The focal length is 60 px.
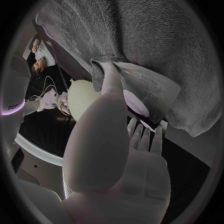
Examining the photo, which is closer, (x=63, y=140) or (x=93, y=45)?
(x=93, y=45)

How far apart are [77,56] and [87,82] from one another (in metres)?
0.126

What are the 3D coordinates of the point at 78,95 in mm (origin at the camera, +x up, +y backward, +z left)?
(53, -233, 138)

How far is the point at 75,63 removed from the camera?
0.208m

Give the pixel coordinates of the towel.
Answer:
(140,37)

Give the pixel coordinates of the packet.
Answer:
(149, 89)

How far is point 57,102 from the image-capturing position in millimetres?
336

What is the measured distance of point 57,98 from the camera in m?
0.339

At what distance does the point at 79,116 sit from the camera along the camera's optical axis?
25.7 centimetres

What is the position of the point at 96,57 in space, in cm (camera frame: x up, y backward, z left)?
(8.0, -9.9, 3.0)

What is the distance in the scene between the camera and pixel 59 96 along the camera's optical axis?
349mm

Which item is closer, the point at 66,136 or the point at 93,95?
the point at 93,95

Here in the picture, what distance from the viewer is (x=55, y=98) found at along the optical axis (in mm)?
323

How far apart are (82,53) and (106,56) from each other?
0.071 m

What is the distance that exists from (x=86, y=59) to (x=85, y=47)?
3.5 cm

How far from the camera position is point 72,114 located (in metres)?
0.251

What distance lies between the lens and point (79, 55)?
0.390 feet

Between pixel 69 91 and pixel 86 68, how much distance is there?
132 mm

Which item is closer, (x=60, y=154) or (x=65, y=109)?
(x=65, y=109)
